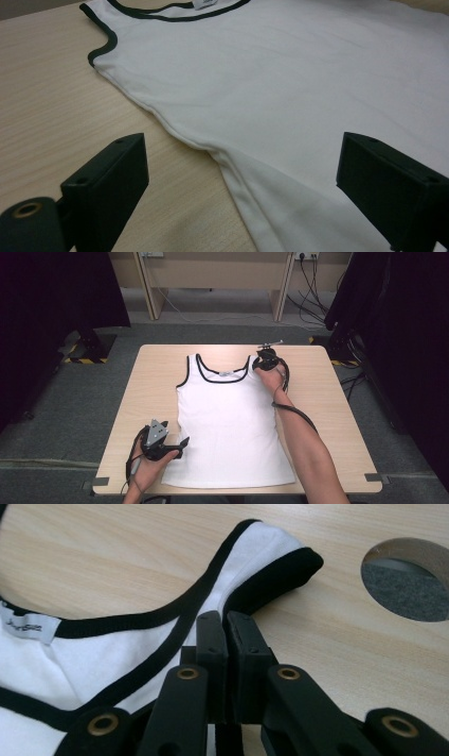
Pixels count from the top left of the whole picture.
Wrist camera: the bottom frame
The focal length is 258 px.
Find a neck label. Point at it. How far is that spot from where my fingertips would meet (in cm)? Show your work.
Where the fingertips would meet: pixel (218, 630), depth ≈ 11.2 cm
Neck label: pixel (27, 622), depth ≈ 15.1 cm
Forward = object depth − fingertip depth = 15.1 − 11.2 = 3.9 cm
Right of the fingertips ≈ -11.0 cm
Down from the fingertips ≈ -0.2 cm
Total distance = √(forward² + right² + down²) = √(3.9² + (-11.0)² + (-0.2)²) = 11.7 cm
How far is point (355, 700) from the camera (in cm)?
11.2
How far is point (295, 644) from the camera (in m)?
0.13
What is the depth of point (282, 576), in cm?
11.6
